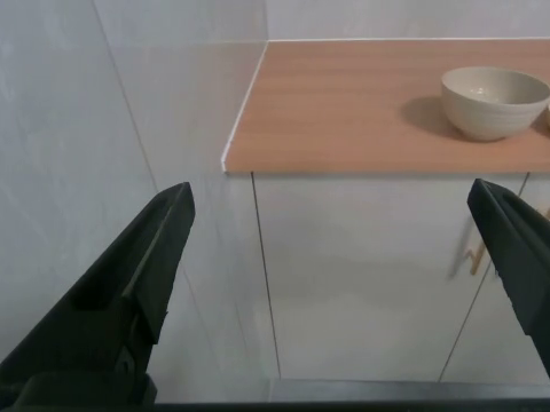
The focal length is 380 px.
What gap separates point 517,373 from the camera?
26.76 inches

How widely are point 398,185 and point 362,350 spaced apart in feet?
1.202

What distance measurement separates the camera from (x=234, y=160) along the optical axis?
18.36 inches

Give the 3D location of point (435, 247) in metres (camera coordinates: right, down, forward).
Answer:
(0.224, 0.058, 0.503)

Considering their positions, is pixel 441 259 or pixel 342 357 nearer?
pixel 441 259

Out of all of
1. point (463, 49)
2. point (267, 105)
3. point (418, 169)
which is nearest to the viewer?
point (418, 169)

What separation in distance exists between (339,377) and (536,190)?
516 mm

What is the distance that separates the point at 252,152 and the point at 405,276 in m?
0.287

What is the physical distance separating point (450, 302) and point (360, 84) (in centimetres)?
38.8

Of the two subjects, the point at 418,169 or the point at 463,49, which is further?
the point at 463,49

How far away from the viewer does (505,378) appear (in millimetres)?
692

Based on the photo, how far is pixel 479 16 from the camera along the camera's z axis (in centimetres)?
76.7

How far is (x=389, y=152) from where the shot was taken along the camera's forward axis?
435mm

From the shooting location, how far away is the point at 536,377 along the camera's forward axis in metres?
0.683

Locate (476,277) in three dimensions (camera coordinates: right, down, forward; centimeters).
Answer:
(29.8, 10.6, 53.0)

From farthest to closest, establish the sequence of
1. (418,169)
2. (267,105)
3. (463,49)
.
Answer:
(463,49) > (267,105) > (418,169)

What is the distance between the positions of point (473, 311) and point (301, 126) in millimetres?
404

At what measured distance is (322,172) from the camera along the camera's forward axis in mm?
448

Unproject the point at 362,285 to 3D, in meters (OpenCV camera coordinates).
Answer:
(0.134, 0.121, 0.561)

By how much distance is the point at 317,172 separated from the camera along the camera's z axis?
1.471 ft

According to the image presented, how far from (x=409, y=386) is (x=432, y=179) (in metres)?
0.517

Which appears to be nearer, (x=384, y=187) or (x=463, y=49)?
(x=384, y=187)

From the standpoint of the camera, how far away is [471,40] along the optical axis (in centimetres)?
79.2
